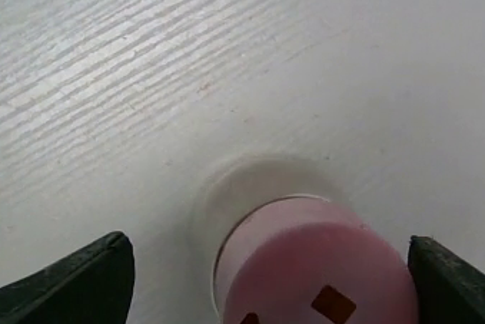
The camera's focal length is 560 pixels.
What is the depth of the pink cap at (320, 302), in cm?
13.1
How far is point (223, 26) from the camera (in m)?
0.221
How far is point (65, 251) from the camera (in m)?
0.220
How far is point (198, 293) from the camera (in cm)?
23.0
